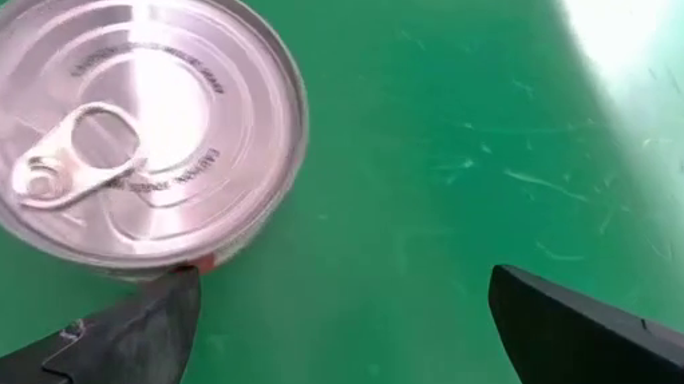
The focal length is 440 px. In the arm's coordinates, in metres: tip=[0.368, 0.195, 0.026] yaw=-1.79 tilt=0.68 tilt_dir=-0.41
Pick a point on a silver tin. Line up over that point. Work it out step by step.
Silver tin: at (138, 190)
Where the gripper would land: (327, 306)
Offset right in the image ≈ -0.055 m
Offset up in the image ≈ 0.022 m
Image right, in the arm's axes = (cos(yaw), sin(yaw)) = (cos(-1.79), sin(-1.79)) = (-0.217, -0.976)
Image up, in the arm's axes = (-sin(yaw), cos(yaw)) = (0.976, -0.217)
Move = offset right · image right + offset up · image up = -0.055 · (-0.217, -0.976) + 0.022 · (0.976, -0.217) = (0.033, 0.049) m
Goal = tip + move = (0.368, 0.195) + (0.033, 0.049) = (0.401, 0.244) m
Distance to move = √(0.033² + 0.049²) = 0.059 m
Already lined up (within 0.02 m)? 0.059 ≥ 0.02, so no
